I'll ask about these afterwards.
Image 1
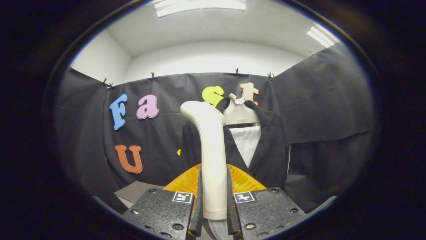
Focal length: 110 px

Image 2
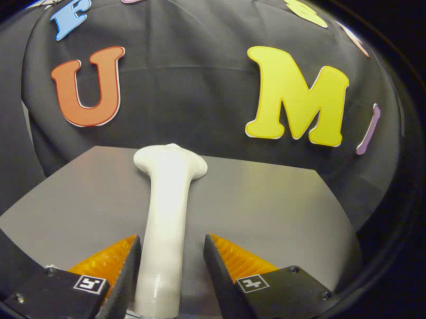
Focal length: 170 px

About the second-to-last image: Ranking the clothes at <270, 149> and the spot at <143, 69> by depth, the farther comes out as the spot at <143, 69>.
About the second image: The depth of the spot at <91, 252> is 3.9 in.
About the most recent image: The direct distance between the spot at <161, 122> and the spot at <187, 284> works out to 17.3 in.
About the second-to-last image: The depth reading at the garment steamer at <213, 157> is 4.6 in.
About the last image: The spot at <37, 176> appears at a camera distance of 15.9 in.
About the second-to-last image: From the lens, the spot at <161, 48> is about 35.6 in away.
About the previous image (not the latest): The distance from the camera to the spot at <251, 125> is 14.1 in.
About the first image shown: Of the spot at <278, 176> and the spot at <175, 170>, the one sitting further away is the spot at <175, 170>.
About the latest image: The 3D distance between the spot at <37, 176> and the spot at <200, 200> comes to 28.4 in.
